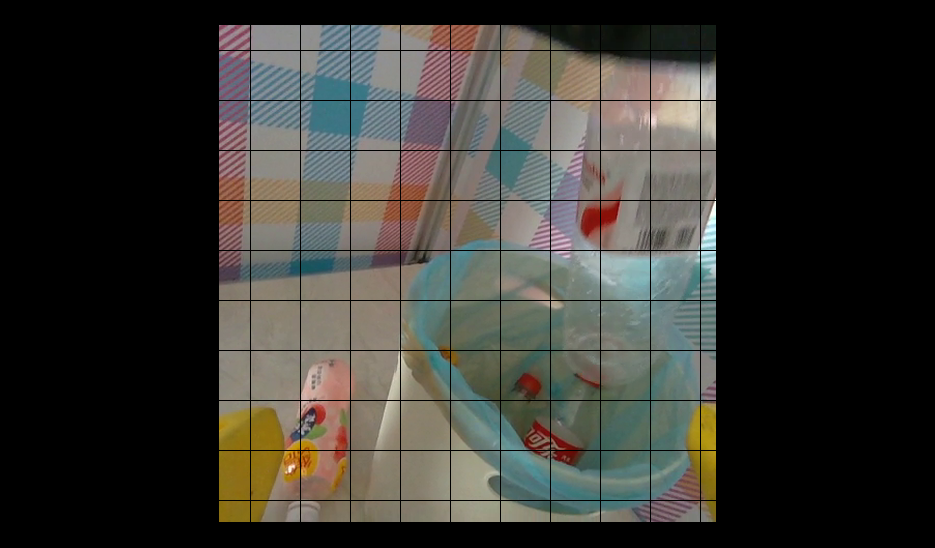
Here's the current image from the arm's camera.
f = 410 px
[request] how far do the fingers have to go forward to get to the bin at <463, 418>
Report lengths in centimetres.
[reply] 12.2 cm.
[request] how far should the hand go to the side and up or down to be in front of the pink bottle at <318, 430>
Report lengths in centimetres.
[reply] 18.2 cm left / 28.6 cm down.
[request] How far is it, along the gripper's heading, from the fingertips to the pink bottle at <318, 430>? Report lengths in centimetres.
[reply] 26.3 cm.
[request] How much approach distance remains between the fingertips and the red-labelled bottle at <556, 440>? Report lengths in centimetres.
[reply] 24.3 cm.
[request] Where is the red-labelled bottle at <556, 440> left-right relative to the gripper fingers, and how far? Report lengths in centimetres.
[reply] 8.0 cm right.
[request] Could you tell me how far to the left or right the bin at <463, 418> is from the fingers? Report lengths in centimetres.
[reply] 1.1 cm left.
